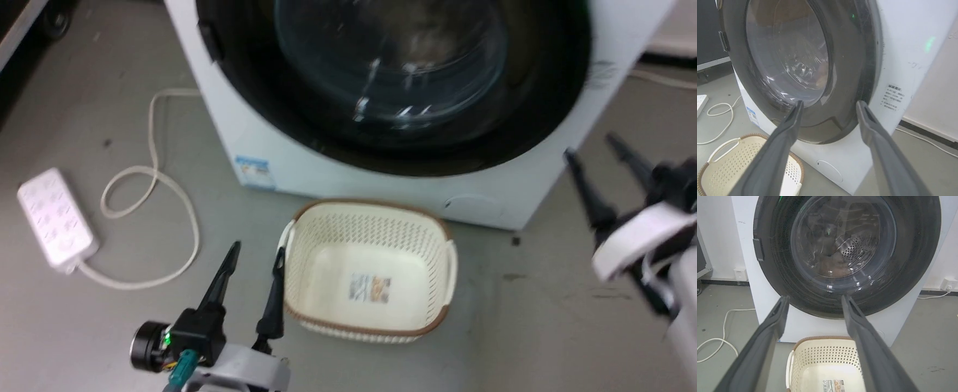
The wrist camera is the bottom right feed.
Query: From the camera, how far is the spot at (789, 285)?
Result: approx. 0.423 m
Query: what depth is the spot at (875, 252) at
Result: approx. 0.438 m
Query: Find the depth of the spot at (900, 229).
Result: approx. 0.354 m
